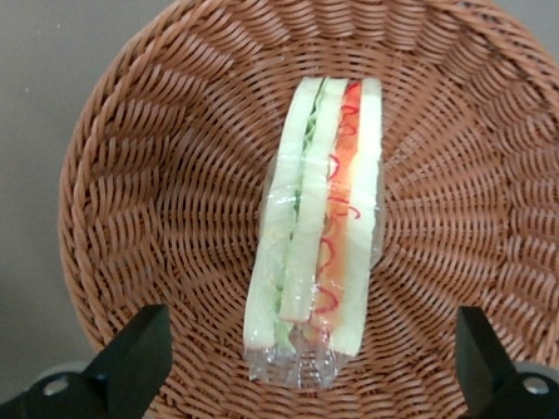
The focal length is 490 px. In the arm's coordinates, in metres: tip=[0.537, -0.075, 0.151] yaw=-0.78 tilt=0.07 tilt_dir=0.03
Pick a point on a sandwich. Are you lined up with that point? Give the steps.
Sandwich: at (321, 215)
Where the gripper would land: (318, 278)
Error right in the image ≈ 0.002 m
Error up in the image ≈ 0.020 m
Image right, in the arm's axes = (cos(yaw), sin(yaw)) = (cos(-0.78), sin(-0.78)) = (0.711, -0.703)
Image up, in the arm's axes = (-sin(yaw), cos(yaw)) = (0.703, 0.711)
Move = error right · image right + error up · image up = 0.002 · (0.711, -0.703) + 0.020 · (0.703, 0.711) = (0.015, 0.013) m
Target = tip + move = (0.537, -0.075) + (0.015, 0.013) = (0.552, -0.062) m
Length of the move = √(0.015² + 0.013²) = 0.01985 m
Lined up (within 0.02 m)? 0.01985 < 0.02, so yes
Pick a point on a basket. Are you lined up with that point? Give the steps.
Basket: at (488, 102)
Where the gripper would land: (318, 278)
Error right in the image ≈ 0.100 m
Error up in the image ≈ 0.069 m
Image right, in the arm's axes = (cos(yaw), sin(yaw)) = (cos(-0.78), sin(-0.78)) = (0.711, -0.703)
Image up, in the arm's axes = (-sin(yaw), cos(yaw)) = (0.703, 0.711)
Move = error right · image right + error up · image up = 0.100 · (0.711, -0.703) + 0.069 · (0.703, 0.711) = (0.120, -0.021) m
Target = tip + move = (0.537, -0.075) + (0.120, -0.021) = (0.657, -0.096) m
Length of the move = √(0.120² + (-0.021)²) = 0.122 m
Lined up (within 0.02 m)? 0.122 ≥ 0.02, so no
